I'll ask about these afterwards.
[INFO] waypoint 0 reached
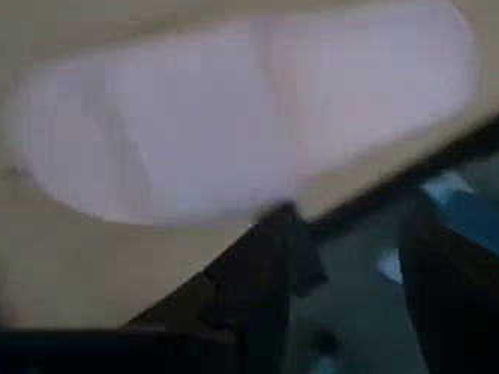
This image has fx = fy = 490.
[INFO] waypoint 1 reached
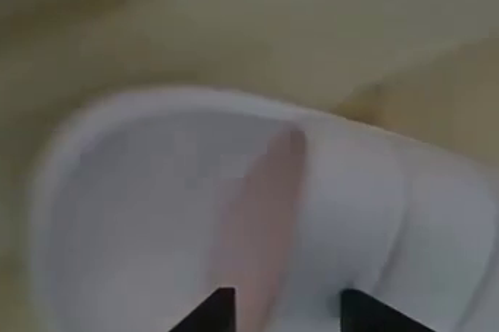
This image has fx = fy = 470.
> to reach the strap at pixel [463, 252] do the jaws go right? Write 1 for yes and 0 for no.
1
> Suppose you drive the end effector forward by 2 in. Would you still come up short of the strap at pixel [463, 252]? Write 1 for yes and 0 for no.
0
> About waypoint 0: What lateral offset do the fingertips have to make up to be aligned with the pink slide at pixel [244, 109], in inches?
1.7 in left
